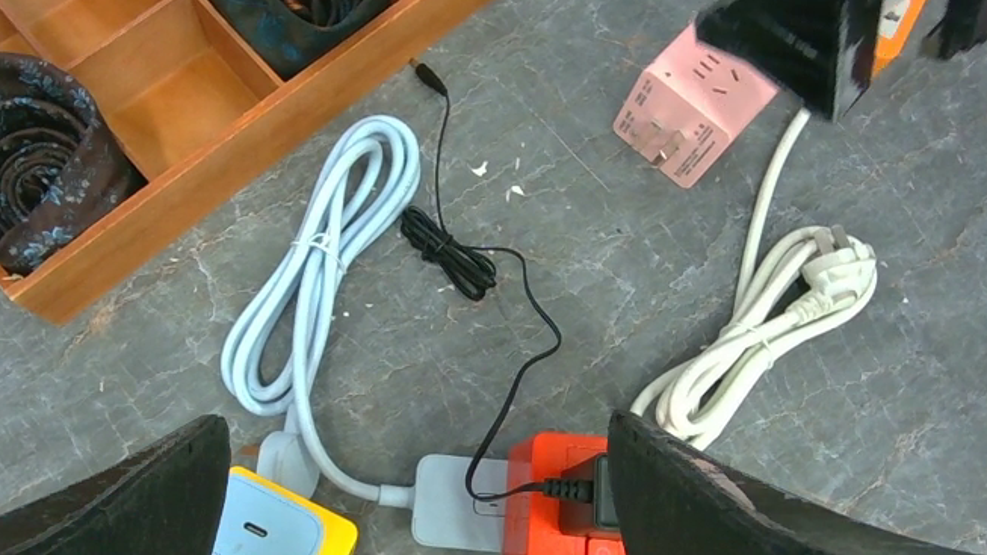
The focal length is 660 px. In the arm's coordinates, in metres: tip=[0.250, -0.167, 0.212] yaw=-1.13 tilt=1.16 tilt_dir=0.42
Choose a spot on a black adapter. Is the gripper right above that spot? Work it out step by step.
Black adapter: at (590, 519)
Going straight down, the gripper lands at: (408, 487)
Gap right in the picture ≈ 0.062 m
Gap up in the picture ≈ -0.018 m
Picture right, in the arm's axes = (cos(yaw), sin(yaw)) = (cos(-1.13), sin(-1.13)) = (0.427, -0.904)
Picture up, in the arm's axes = (-sin(yaw), cos(yaw)) = (0.904, 0.427)
Move = gap right × picture right + gap up × picture up = 0.062 × (0.427, -0.904) + (-0.018) × (0.904, 0.427) = (0.010, -0.064) m
Target = tip + move = (0.250, -0.167) + (0.010, -0.064) = (0.260, -0.231) m
Distance to move = √(0.010² + (-0.064)²) = 0.065 m
Lined up (within 0.02 m)? 0.065 ≥ 0.02, so no
